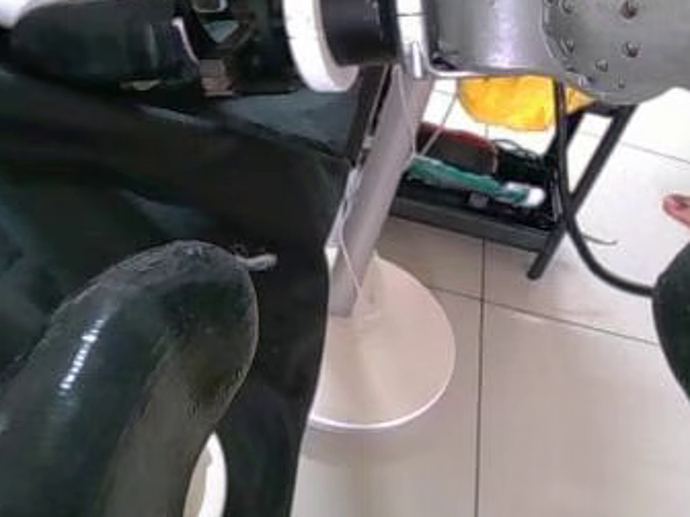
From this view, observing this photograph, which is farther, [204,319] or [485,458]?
[485,458]

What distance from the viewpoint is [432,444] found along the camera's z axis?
3.091 feet

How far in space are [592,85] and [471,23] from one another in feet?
0.14

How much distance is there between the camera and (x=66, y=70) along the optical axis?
271mm

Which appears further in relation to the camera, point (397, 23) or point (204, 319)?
point (397, 23)

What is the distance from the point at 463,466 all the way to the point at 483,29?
0.75m

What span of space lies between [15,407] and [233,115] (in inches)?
9.12

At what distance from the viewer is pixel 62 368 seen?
68 millimetres

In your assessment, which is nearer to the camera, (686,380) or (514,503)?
(686,380)

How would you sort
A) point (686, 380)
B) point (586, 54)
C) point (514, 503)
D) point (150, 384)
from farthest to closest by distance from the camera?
point (514, 503) > point (586, 54) > point (686, 380) > point (150, 384)

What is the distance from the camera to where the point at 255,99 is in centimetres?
29.7

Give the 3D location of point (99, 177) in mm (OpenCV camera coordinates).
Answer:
(-76, -25, 261)

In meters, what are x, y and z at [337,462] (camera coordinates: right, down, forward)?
(-0.004, 0.230, 0.917)

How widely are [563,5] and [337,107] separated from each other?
0.11m

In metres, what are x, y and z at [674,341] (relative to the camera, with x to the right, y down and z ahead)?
(0.040, 0.010, 0.095)

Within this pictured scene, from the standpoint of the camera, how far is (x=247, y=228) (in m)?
0.27

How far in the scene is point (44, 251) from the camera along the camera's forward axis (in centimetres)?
23.1

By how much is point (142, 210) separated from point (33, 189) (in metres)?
0.03

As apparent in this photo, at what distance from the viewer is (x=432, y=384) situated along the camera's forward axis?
95.0 centimetres

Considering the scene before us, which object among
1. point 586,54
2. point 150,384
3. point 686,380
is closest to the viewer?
point 150,384

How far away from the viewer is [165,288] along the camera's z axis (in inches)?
3.31

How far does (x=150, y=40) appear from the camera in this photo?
0.26 m

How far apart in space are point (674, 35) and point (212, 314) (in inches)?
7.16
